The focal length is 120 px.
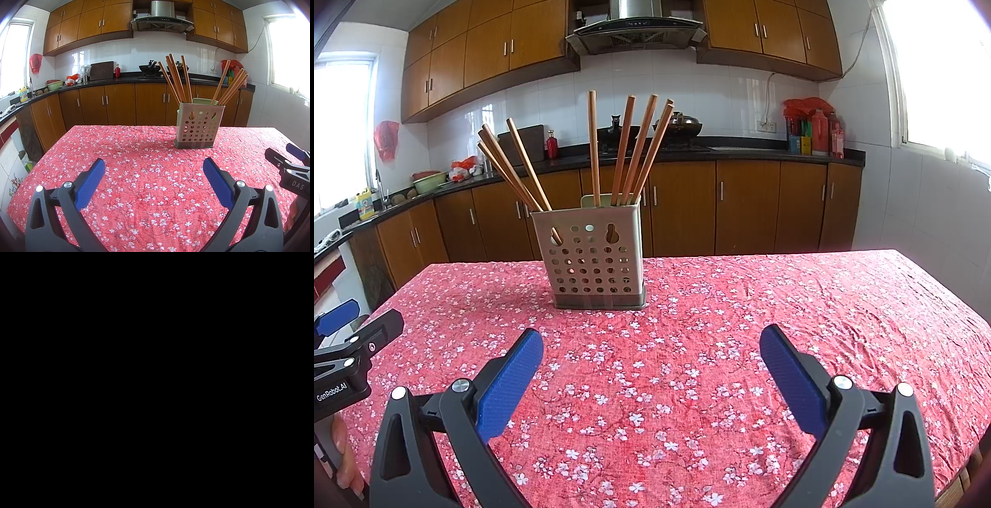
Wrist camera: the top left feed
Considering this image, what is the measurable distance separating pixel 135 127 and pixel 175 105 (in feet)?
3.606

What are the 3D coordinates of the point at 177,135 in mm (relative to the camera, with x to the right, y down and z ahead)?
(69, 26, 347)

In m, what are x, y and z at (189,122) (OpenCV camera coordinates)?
(0.094, -0.012, 0.315)

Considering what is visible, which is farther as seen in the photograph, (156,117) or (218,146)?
(156,117)

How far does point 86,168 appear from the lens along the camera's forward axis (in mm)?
257

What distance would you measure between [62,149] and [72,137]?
82 mm

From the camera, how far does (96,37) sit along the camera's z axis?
4.044 ft

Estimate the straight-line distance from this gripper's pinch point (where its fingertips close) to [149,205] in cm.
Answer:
12.6

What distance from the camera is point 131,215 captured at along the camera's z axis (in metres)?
0.165

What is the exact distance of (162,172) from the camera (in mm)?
268

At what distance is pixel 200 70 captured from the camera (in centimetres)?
182.2

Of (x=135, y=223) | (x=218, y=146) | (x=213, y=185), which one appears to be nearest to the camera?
(x=213, y=185)

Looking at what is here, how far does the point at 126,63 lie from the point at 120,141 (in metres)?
1.724

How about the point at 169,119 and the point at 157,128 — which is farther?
the point at 169,119

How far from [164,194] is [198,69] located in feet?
6.884

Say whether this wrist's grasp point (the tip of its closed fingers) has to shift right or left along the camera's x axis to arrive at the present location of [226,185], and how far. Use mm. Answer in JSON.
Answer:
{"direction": "right", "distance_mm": 50}

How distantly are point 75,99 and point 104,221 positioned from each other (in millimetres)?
1614

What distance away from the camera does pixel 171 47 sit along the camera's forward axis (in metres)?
1.637

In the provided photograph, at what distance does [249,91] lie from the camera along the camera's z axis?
1439mm

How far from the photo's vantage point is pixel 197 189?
217mm

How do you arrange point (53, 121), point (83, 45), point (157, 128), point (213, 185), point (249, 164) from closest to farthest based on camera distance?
point (213, 185)
point (249, 164)
point (157, 128)
point (53, 121)
point (83, 45)

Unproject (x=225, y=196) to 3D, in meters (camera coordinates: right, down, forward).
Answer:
(0.050, 0.049, 0.062)

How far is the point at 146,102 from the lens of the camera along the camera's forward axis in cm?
143.7

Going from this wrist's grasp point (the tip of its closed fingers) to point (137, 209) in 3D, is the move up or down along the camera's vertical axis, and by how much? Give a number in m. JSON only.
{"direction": "down", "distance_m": 0.115}

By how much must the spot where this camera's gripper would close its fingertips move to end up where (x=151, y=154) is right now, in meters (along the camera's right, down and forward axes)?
(-0.009, 0.043, 0.202)

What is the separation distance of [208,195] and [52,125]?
1.749 meters

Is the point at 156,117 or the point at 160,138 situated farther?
the point at 156,117
